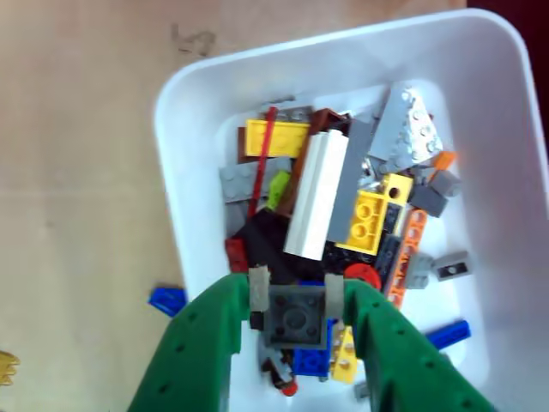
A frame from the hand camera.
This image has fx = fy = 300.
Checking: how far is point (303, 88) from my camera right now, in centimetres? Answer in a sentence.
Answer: Point (303, 88) sits about 20.5cm away.
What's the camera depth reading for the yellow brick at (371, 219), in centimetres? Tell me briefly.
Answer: Looks like 20.6cm.
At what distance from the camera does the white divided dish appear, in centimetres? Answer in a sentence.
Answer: I don't see any white divided dish in this image.
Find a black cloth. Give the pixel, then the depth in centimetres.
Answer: This image doesn't seem to have a black cloth in it.
